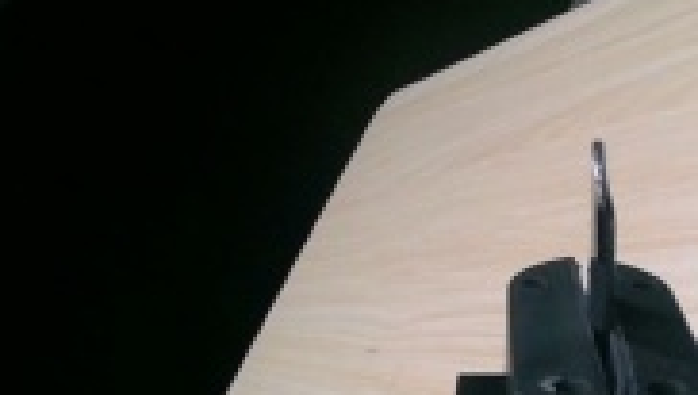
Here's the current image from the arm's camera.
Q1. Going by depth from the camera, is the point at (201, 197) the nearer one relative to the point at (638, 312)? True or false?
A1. false

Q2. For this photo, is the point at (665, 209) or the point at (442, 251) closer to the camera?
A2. the point at (665, 209)

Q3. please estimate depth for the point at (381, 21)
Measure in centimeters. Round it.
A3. 151 cm

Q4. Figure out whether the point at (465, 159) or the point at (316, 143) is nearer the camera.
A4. the point at (465, 159)

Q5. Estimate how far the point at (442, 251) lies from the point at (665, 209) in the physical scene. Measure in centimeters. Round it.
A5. 19 cm

